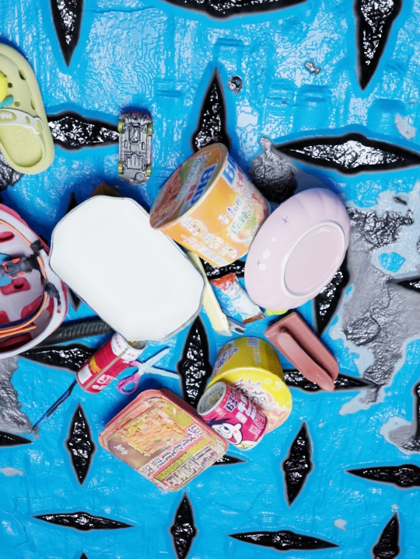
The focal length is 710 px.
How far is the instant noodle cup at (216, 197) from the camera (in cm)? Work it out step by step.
Edges: (225, 146), (168, 236)
Physical span across the line of sight: about 14.8 cm
Span in the image = sqrt((225 - 168)^2 + (236 - 146)^2) = 107 px
Distance from the camera = focal length * physical span / span in the image = 710 * 14.8 / 107 = 98.2 cm
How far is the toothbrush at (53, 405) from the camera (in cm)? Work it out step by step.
Edges: (77, 382), (32, 430)
Physical span across the line of sight: about 11.5 cm
Span in the image = sqrt((77 - 32)^2 + (430 - 382)^2) = 66 px
Distance from the camera = focal length * physical span / span in the image = 710 * 11.5 / 66 = 123.7 cm
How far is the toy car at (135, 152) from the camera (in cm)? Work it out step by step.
Edges: (135, 110), (135, 184)
Physical span across the line of sight: about 10.5 cm
Span in the image = 184 - 110 = 74 px
Distance from the camera = focal length * physical span / span in the image = 710 * 10.5 / 74 = 100.7 cm
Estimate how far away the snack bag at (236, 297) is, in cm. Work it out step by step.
Edges: (218, 277), (251, 322)
Physical span across the line of sight: about 8.7 cm
Span in the image = sqrt((251 - 218)^2 + (322 - 277)^2) = 56 px
Distance from the camera = focal length * physical span / span in the image = 710 * 8.7 / 56 = 110.3 cm
